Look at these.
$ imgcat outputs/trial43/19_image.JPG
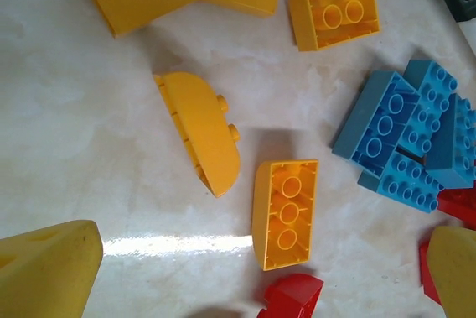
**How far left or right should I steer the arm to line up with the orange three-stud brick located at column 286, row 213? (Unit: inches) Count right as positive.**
0.5

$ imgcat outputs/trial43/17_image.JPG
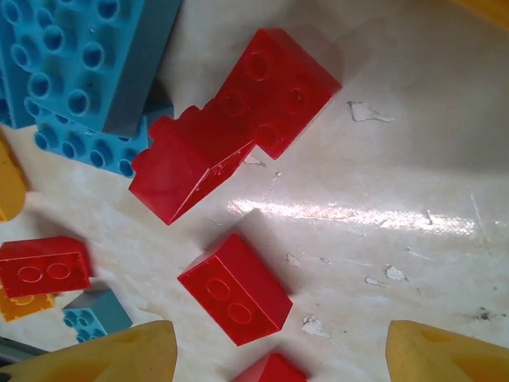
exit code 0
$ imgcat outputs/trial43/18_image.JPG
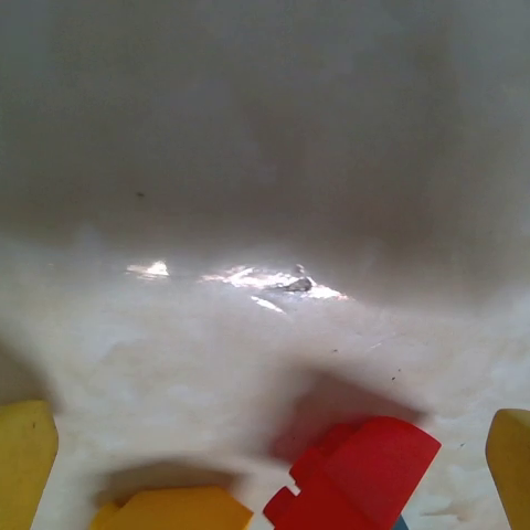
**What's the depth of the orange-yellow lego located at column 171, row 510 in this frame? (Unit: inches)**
4.5

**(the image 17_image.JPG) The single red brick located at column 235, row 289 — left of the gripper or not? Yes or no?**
Yes.

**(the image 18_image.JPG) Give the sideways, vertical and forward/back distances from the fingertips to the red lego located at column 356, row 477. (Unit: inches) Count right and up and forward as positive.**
[0.8, -0.6, 0.0]

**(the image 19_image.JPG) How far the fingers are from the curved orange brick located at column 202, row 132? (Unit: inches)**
2.8

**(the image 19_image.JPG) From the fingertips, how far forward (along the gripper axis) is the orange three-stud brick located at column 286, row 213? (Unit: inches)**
3.2

